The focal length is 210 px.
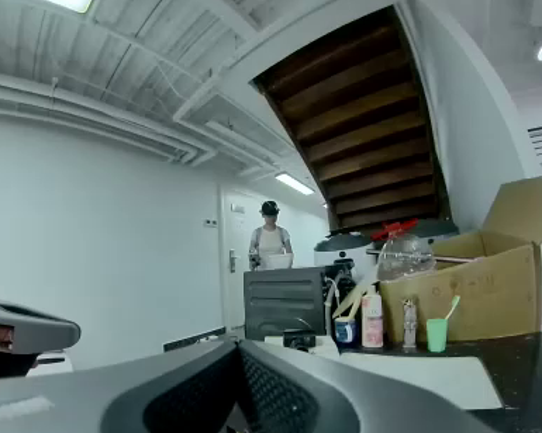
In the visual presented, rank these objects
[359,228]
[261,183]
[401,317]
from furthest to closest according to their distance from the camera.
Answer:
[261,183]
[359,228]
[401,317]

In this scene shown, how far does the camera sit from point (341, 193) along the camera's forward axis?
2.41 meters

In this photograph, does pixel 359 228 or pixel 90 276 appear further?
pixel 359 228

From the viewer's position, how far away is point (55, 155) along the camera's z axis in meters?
1.31

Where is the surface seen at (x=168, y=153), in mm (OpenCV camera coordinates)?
(-1182, -761, 2277)

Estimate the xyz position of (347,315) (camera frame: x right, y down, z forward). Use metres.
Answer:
(0.329, 0.408, 0.825)

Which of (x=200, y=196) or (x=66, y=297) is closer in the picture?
(x=66, y=297)

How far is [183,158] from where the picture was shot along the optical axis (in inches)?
97.11

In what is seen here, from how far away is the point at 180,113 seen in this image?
5.651ft

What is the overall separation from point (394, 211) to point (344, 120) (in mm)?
1242

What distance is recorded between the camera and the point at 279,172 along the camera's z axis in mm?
3292

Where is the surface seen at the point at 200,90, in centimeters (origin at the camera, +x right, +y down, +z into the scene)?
(-53.4, -102.9, 153.5)

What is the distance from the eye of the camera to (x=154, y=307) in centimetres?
183.6

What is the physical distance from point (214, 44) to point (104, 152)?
1462 mm

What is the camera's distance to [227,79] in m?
1.57

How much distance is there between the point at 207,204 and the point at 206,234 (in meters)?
0.41

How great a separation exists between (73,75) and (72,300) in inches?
78.53

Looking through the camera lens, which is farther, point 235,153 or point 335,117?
point 235,153

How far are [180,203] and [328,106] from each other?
1.91m

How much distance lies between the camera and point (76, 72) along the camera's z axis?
3.952 feet

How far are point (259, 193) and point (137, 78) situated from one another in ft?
8.68

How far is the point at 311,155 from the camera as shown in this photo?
7.197 feet

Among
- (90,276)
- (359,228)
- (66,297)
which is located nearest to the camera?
(66,297)
